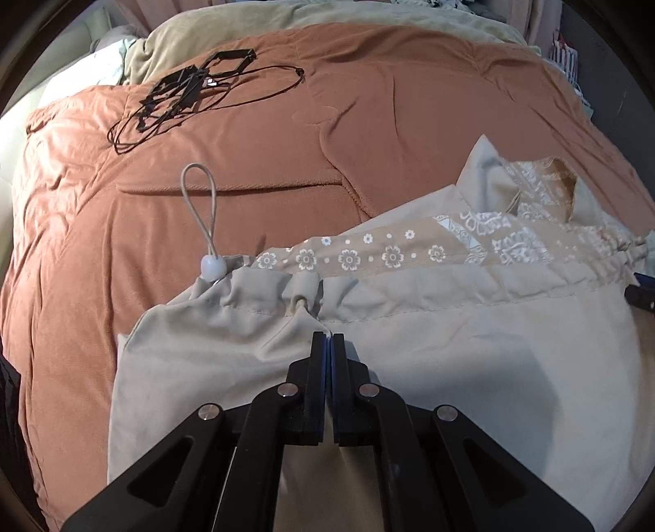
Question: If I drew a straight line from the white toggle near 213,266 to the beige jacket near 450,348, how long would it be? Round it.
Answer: 13 cm

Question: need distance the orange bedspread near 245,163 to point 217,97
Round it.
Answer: 26 cm

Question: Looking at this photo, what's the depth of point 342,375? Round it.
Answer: 8 cm

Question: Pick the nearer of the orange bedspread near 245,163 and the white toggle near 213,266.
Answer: The white toggle

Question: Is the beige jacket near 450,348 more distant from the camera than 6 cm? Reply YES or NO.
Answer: YES

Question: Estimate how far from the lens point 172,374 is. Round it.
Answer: 11 cm

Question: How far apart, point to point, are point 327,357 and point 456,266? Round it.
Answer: 9 cm

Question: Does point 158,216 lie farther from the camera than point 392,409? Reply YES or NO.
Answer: YES

